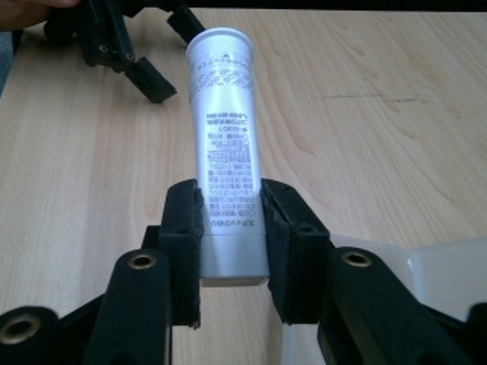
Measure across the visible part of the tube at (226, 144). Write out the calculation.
Actual size ≈ 7.4 cm
Endpoints: (219, 27), (235, 282)
Apparent size = sqrt((235 - 219)^2 + (282 - 27)^2) = 256 px
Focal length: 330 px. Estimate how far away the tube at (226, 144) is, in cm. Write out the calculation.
Depth = focal length * actual size / apparent size = 330 * 7.4 / 256 = 9.5 cm
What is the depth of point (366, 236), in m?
0.230
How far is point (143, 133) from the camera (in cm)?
27.0
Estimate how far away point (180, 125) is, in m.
0.277
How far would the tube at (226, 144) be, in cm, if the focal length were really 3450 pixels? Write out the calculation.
Depth = focal length * actual size / apparent size = 3450 * 7.4 / 256 = 99.7 cm
